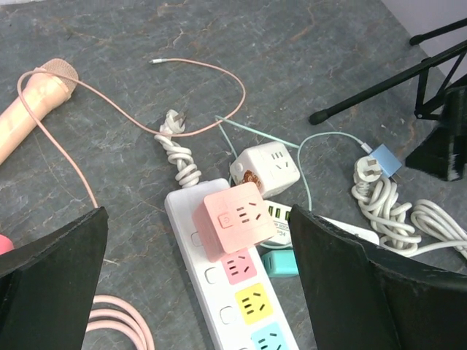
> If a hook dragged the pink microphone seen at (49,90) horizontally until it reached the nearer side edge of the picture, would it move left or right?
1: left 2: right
1: left
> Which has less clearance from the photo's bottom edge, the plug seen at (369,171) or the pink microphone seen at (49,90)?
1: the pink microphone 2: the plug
2: the plug
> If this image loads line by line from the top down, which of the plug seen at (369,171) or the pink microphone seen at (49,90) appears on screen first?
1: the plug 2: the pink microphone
2: the pink microphone
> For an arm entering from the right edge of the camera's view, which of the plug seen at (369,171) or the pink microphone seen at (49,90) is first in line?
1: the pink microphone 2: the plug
2: the plug
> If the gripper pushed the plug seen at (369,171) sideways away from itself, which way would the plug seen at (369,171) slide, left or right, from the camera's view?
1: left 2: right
2: right
